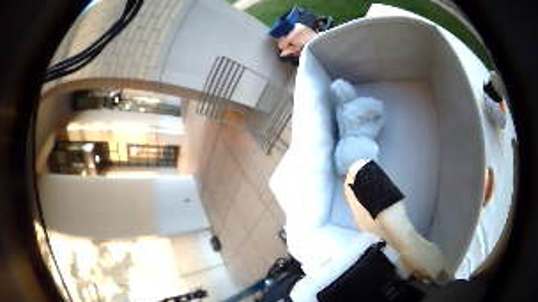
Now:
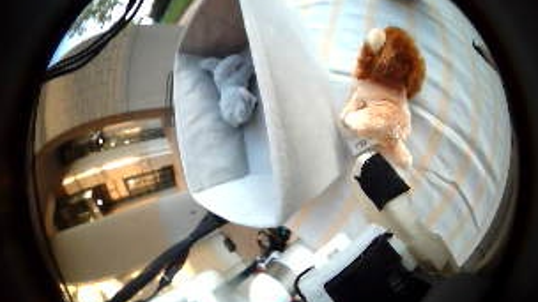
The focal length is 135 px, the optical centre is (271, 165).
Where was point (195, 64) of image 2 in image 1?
[321, 77]
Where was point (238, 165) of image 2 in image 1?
[327, 212]
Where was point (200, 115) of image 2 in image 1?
[317, 150]
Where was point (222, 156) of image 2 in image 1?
[321, 203]
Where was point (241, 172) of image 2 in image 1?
[326, 220]
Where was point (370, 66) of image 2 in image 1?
moved
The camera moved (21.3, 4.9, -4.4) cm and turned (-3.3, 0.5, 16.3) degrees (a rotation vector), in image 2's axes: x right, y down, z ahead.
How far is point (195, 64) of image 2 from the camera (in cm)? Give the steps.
Same point in image 1: (321, 77)
Lens distortion: too large to triangulate
Depth ~ 24.1 cm
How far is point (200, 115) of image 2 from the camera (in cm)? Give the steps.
Same point in image 1: (317, 150)
Lens distortion: too large to triangulate
Depth ~ 25.8 cm
